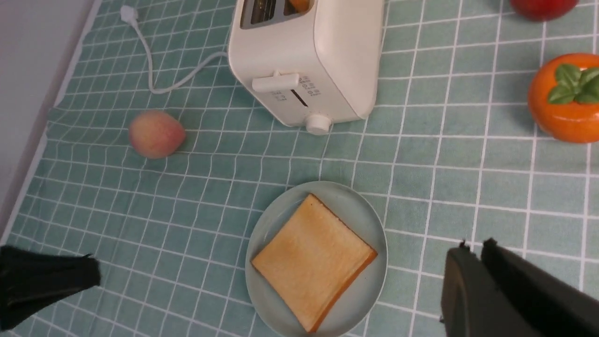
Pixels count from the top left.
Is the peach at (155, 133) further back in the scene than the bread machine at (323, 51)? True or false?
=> True.
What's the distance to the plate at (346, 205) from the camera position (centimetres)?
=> 52.4 cm.
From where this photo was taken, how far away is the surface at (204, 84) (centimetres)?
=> 74.0 cm.
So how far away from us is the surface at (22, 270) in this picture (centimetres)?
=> 34.1 cm.
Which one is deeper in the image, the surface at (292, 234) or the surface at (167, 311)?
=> The surface at (167, 311).
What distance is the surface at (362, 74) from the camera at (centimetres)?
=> 48.6 cm.
